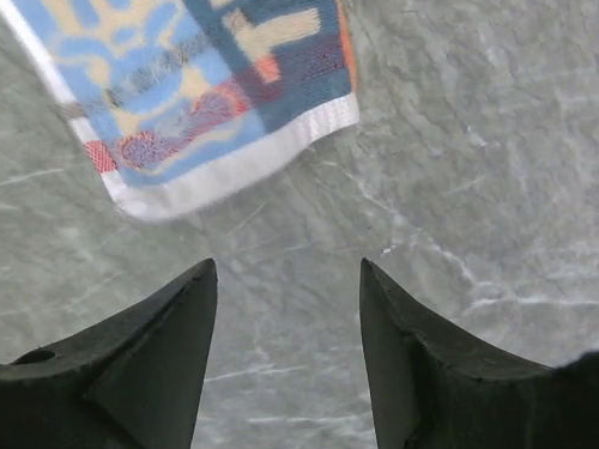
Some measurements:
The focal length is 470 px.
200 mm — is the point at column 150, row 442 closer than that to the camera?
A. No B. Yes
B.
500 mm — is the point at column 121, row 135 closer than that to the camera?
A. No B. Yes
B.
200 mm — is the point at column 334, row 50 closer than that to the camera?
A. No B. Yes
A.
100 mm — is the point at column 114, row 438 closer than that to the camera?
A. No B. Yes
B.
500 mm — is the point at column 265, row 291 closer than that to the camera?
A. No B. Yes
B.
